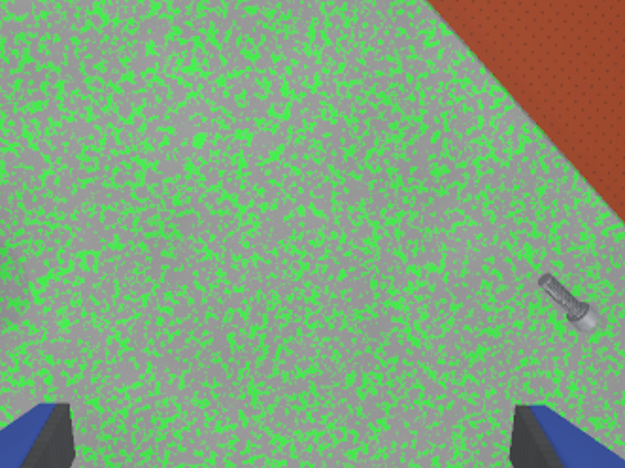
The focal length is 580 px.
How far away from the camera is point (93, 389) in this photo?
0.912ft

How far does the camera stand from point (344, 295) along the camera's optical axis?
28.5 cm

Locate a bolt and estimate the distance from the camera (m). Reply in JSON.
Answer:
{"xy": [573, 308], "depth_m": 0.290}

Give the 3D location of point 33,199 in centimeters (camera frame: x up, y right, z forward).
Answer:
(1.6, -12.7, 25.8)

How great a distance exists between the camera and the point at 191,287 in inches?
10.81

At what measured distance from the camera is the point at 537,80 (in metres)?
1.09

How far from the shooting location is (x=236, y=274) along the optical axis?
27.6cm

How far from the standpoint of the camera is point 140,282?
271mm

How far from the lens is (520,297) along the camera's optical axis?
0.972 ft

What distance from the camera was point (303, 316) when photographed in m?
0.28
